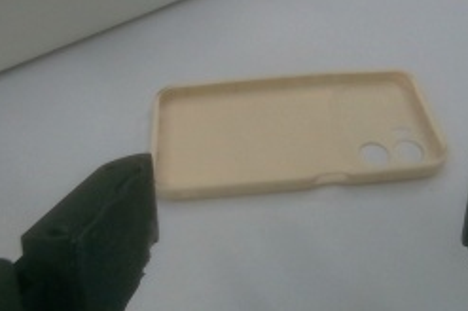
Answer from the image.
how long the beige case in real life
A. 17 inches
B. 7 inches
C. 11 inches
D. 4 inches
B
